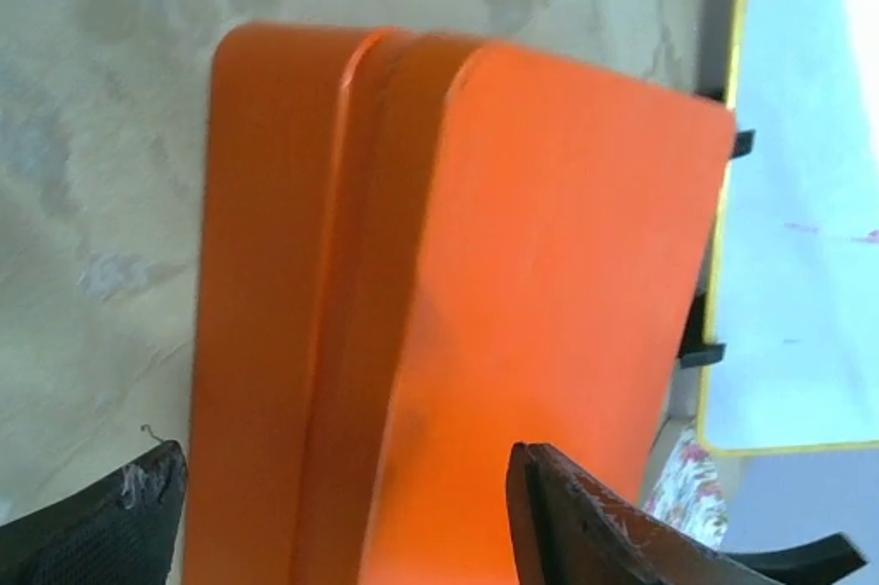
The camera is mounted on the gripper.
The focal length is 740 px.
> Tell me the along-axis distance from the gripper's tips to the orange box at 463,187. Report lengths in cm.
It's 4.9 cm.
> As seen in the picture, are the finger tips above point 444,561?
Yes.
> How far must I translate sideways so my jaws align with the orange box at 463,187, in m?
Should be 0.021 m to the right.
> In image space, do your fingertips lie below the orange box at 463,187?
Yes.
